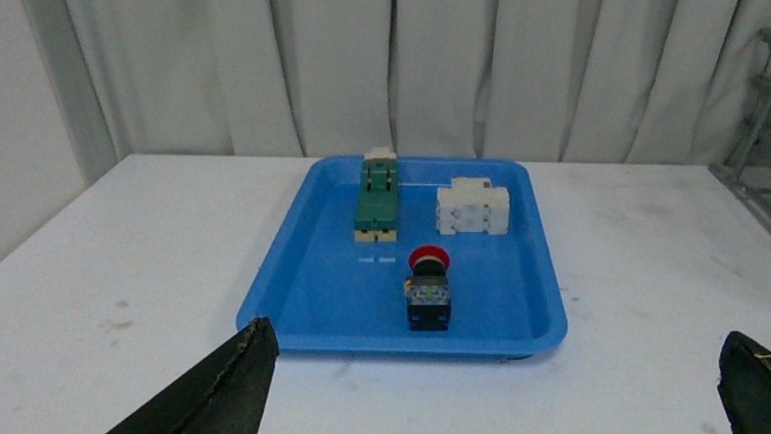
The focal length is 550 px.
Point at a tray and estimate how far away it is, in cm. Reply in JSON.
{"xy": [323, 286], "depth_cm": 51.8}
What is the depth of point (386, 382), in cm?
42.2
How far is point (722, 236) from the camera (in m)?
0.601
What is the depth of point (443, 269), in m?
0.491
